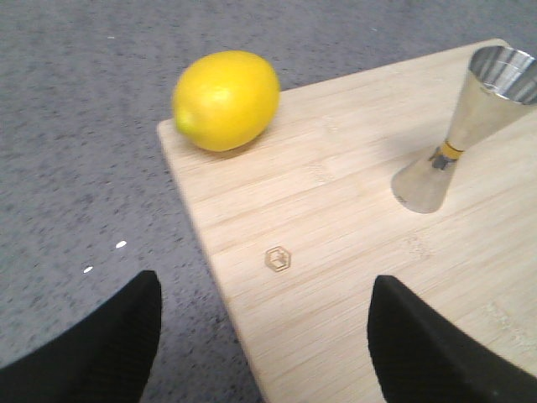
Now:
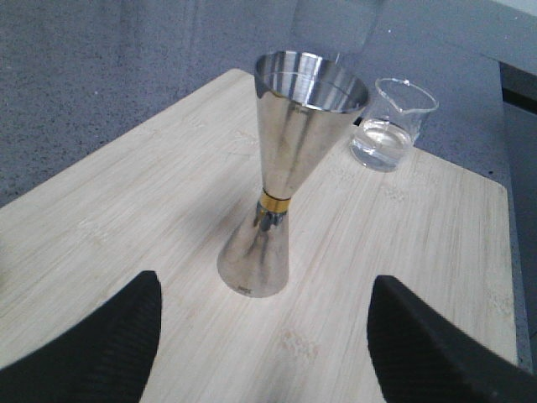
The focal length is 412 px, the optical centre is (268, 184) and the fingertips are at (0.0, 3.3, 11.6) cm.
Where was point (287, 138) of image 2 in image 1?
[469, 107]
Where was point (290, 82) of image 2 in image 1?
[499, 69]
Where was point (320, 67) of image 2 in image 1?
[530, 64]
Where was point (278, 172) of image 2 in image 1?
[457, 128]
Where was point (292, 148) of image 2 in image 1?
[471, 115]
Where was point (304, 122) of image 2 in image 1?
[485, 101]
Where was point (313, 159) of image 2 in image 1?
[489, 129]
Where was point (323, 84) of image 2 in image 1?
[524, 77]
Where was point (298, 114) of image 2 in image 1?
[483, 94]
